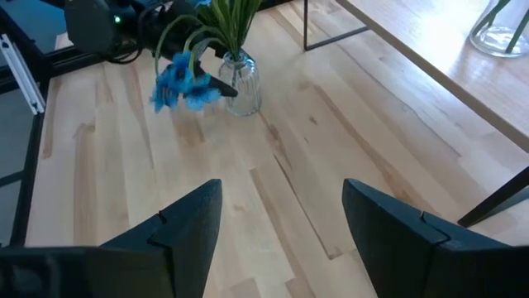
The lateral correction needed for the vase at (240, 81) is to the left.
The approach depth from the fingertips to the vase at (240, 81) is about 0.314 m.
